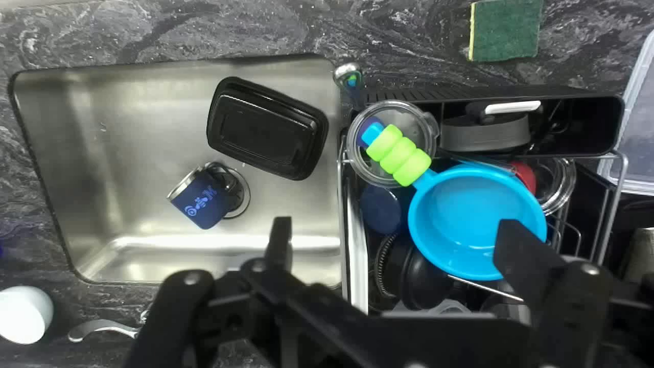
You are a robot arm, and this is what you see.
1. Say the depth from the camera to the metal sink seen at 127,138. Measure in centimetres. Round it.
75
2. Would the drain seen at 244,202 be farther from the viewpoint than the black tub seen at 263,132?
Yes
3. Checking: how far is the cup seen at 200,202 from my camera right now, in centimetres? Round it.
71
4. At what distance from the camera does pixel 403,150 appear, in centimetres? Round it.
35
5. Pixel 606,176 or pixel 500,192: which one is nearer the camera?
pixel 500,192
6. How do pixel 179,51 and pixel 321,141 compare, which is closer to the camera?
pixel 179,51
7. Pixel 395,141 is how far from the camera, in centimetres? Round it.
35
